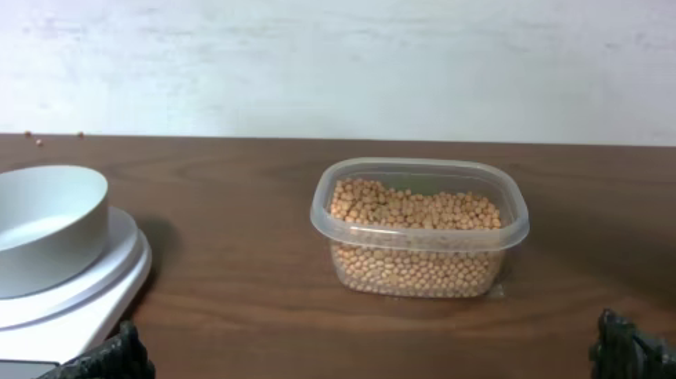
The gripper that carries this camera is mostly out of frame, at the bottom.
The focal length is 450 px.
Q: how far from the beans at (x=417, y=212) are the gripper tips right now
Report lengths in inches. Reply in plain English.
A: I estimate 10.6 inches.
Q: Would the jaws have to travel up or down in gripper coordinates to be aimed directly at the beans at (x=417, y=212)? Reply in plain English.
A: It's down in the gripper's frame.
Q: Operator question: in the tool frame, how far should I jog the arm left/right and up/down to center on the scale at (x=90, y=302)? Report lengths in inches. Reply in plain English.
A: The gripper should go 7.5 inches left and 4.6 inches down.
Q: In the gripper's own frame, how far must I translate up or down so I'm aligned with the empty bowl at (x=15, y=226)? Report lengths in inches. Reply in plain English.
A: It's 3.4 inches down in the gripper's frame.
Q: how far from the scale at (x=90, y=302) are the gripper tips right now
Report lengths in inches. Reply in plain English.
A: I estimate 11.4 inches.
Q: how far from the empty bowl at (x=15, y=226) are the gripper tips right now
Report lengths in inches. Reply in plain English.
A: I estimate 14.6 inches.
